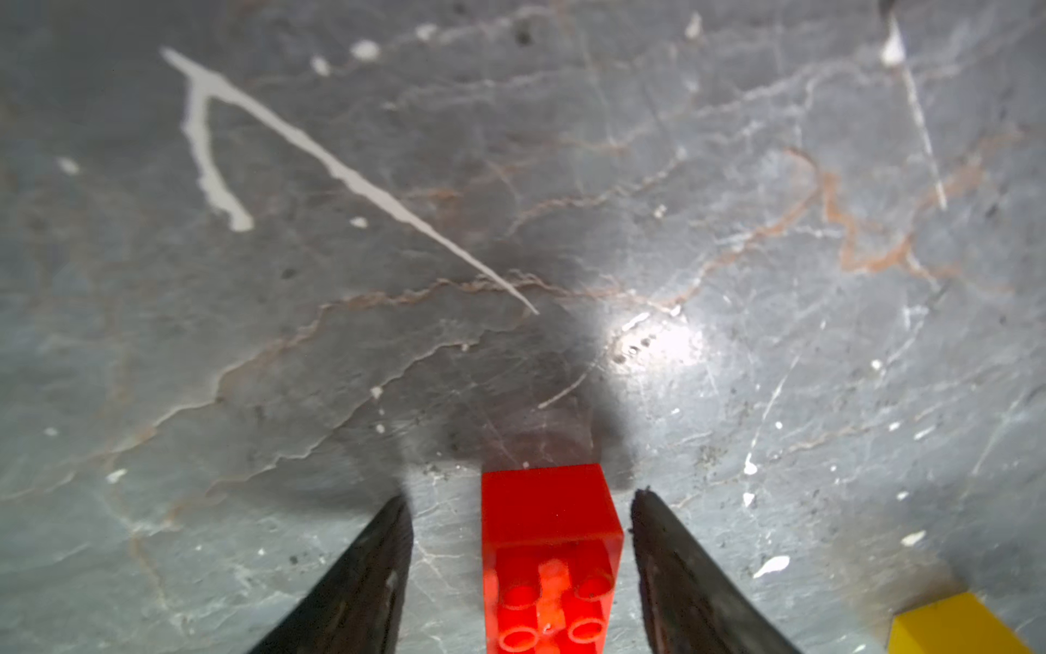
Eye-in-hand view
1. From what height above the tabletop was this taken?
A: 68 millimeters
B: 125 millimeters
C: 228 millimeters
A
